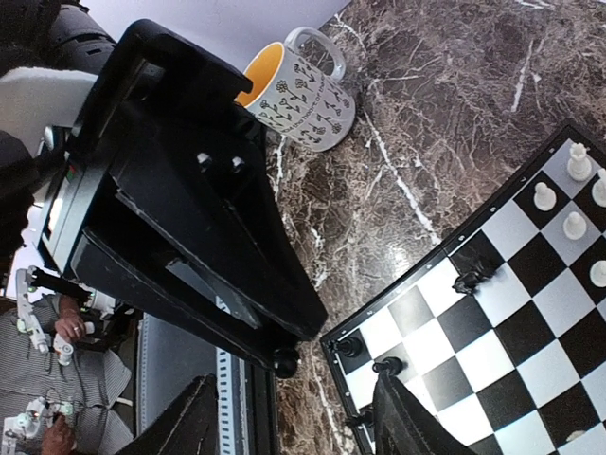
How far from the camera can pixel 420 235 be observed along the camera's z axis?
0.262 m

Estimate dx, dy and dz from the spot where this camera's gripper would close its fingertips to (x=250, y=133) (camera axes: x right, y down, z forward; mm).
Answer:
(-18, -91, 37)

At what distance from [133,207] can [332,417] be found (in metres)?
0.274

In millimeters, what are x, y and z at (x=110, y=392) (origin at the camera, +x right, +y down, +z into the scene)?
(-562, 503, 797)

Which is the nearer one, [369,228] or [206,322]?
[206,322]

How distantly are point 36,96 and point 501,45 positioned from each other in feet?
1.145

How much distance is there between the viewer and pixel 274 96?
0.989ft

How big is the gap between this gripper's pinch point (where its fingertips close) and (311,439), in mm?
242

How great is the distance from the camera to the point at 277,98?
0.304 meters

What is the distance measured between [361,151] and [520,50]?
0.201 metres

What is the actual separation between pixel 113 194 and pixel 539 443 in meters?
0.251

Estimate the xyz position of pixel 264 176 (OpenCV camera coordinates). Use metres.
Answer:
(-0.012, -0.020, 0.128)

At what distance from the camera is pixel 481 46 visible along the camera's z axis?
25.2cm

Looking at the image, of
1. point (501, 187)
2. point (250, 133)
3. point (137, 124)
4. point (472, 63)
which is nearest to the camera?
point (137, 124)

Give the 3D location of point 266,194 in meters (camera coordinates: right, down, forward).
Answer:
(-0.011, -0.013, 0.124)

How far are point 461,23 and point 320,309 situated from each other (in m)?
0.352

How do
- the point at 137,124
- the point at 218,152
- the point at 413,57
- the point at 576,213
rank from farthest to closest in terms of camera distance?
1. the point at 413,57
2. the point at 576,213
3. the point at 218,152
4. the point at 137,124

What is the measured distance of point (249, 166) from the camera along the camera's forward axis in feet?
0.402

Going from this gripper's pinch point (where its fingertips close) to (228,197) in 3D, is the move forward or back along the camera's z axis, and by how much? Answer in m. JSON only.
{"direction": "forward", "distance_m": 0.030}

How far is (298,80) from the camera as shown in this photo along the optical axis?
30.4 cm

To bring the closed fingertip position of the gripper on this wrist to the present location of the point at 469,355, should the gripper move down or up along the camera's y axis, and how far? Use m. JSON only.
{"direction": "down", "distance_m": 0.034}

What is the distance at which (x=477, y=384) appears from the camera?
17.4 centimetres

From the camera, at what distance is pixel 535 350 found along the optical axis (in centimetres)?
15.3

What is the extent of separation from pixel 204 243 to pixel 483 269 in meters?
0.179

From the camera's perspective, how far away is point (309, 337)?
0.096m

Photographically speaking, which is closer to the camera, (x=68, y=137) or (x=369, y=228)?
(x=68, y=137)

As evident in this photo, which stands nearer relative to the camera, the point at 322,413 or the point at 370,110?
the point at 322,413
